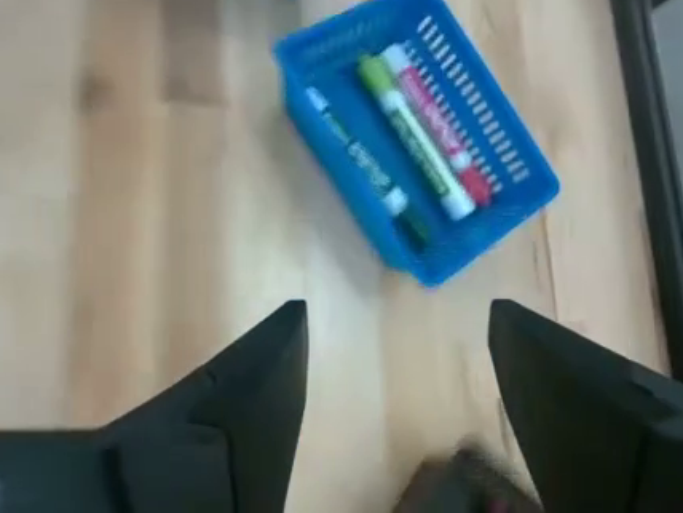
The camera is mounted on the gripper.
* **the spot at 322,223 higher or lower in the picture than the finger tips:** higher
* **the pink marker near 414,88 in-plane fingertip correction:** 1.2 inches right, then 0.9 inches up
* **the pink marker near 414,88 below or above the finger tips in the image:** above
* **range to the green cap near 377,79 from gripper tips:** 10.1 inches
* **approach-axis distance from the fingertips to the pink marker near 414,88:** 9.9 inches
